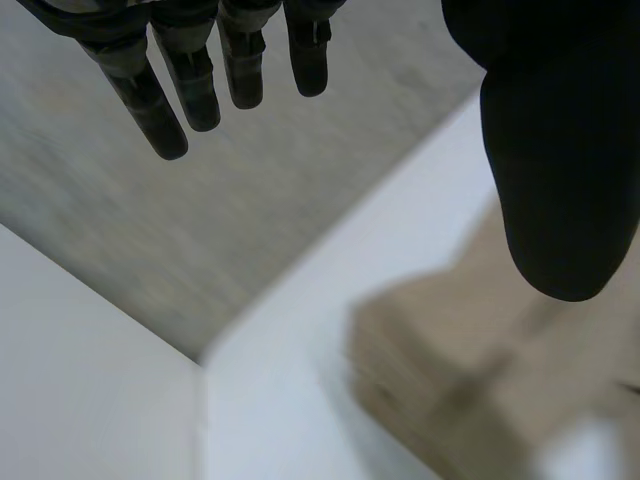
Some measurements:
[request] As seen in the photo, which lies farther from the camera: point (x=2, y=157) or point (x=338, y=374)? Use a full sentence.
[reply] Seen from the camera, of point (x=2, y=157) and point (x=338, y=374) the further one is point (x=2, y=157).
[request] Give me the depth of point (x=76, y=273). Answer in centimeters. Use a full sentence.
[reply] Relative to the camera, point (x=76, y=273) sits at a depth of 58.3 centimetres.
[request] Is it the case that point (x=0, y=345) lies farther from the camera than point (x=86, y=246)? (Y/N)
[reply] N
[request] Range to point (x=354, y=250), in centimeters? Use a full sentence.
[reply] From the lens, point (x=354, y=250) is about 59.2 centimetres away.
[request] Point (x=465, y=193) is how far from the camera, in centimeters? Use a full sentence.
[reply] The camera sees point (x=465, y=193) at a depth of 49.8 centimetres.
